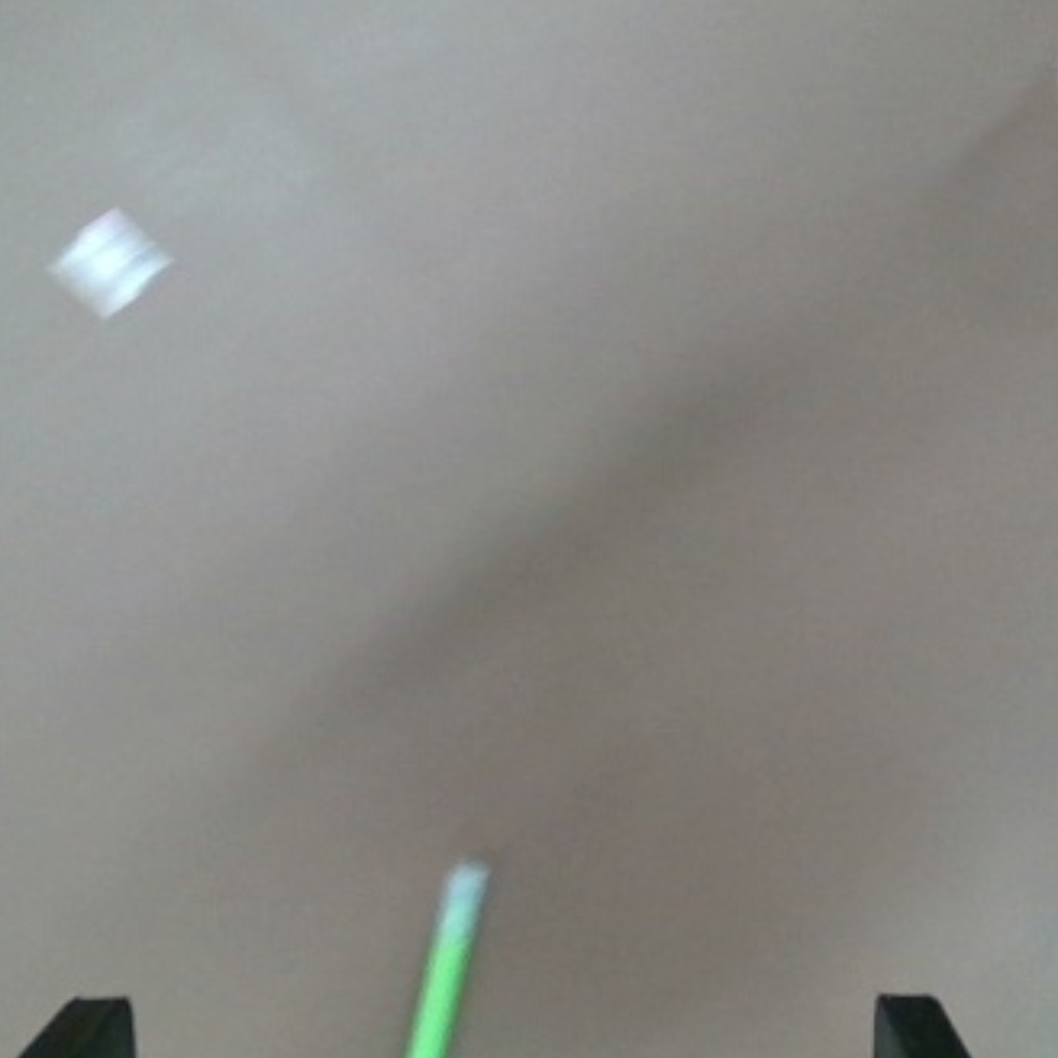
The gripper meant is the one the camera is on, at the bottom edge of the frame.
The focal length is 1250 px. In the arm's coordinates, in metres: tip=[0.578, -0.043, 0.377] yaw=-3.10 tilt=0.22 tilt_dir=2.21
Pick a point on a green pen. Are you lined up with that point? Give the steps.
Green pen: pixel (433, 995)
Going straight down, the gripper lands at: (446, 459)
Error right in the picture ≈ -0.021 m
Error up in the picture ≈ -0.252 m
Picture right, in the arm's axes = (cos(yaw), sin(yaw)) = (cos(-3.10), sin(-3.10)) = (-0.999, -0.042)
Picture up, in the arm's axes = (-sin(yaw), cos(yaw)) = (0.042, -0.999)
Move = error right * picture right + error up * picture up = -0.021 * (-0.999, -0.042) + (-0.252) * (0.042, -0.999) = (0.010, 0.253) m
New position = tip + move = (0.578, -0.043) + (0.010, 0.253) = (0.588, 0.210) m
Distance to move = sqrt(0.010^2 + 0.253^2) = 0.253 m
Lined up (within 0.02 m)? 0.253 >= 0.02, so no
